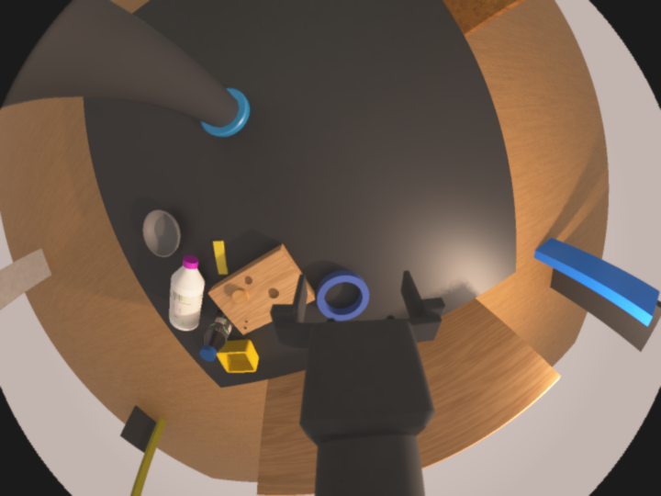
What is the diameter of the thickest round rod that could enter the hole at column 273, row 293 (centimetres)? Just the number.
2.3
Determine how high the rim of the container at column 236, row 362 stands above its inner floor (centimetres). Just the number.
3.7
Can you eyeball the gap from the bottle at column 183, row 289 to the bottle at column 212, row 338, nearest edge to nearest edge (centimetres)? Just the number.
3.1
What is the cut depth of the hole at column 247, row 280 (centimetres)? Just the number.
0.7
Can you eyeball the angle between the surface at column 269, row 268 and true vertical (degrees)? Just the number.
90
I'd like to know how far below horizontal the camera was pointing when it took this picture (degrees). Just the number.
71
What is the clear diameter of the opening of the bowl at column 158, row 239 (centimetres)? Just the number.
8.9
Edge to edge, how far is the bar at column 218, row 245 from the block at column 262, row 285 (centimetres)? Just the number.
0.6
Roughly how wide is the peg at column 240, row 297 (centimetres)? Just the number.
3.0
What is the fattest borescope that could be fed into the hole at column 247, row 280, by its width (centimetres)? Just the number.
1.8
